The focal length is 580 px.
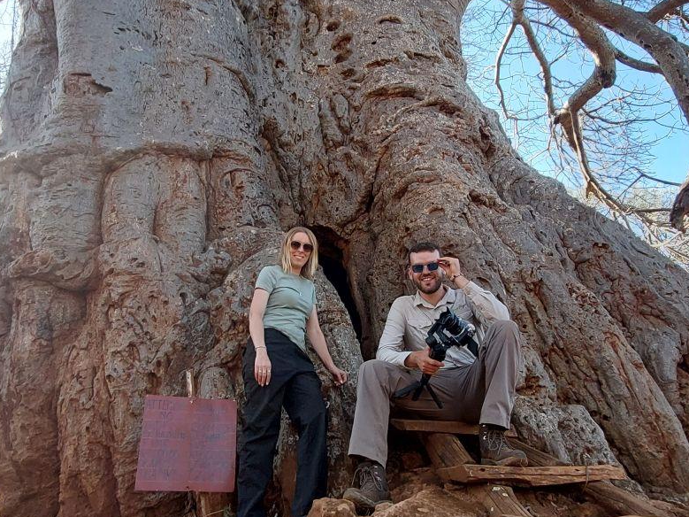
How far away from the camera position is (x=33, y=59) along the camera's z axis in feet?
16.1

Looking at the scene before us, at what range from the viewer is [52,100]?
4.27m

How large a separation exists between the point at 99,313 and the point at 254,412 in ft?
4.06

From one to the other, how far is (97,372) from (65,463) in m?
0.53

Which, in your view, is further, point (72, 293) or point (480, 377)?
point (72, 293)

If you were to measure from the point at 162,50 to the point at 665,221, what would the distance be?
622 cm

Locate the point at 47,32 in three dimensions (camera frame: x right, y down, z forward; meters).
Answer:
(-2.58, -1.96, 5.08)

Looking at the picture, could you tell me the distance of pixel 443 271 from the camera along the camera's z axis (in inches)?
134

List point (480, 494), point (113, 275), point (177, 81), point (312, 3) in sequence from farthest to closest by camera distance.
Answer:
point (312, 3)
point (177, 81)
point (113, 275)
point (480, 494)

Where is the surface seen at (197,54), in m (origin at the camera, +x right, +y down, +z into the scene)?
(-1.16, -1.61, 4.63)

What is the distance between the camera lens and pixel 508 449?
8.73 feet

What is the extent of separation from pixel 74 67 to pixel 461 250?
305 centimetres

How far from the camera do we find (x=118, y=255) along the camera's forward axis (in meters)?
3.57

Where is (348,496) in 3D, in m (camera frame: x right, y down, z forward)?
(0.01, 1.06, 2.56)

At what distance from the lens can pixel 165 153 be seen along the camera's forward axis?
4.07 meters

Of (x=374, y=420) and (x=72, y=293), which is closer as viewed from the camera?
(x=374, y=420)

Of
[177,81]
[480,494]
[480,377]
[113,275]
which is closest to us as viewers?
[480,494]

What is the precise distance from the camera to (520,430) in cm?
308

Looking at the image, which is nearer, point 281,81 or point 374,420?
point 374,420

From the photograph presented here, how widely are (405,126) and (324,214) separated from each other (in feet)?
3.07

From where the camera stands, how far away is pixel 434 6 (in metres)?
5.74

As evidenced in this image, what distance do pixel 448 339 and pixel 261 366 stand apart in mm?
961

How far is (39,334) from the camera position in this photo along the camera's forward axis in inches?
138
